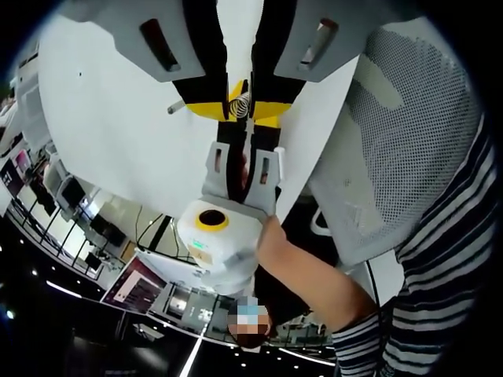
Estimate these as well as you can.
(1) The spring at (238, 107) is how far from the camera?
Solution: 0.4 feet
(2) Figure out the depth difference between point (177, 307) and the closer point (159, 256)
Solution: 10.9 feet
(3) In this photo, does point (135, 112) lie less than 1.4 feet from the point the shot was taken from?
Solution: yep
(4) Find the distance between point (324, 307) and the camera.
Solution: 0.6 feet
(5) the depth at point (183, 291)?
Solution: 13.4 feet
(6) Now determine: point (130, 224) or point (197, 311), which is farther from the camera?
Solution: point (197, 311)
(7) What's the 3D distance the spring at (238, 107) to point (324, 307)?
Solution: 0.9 feet
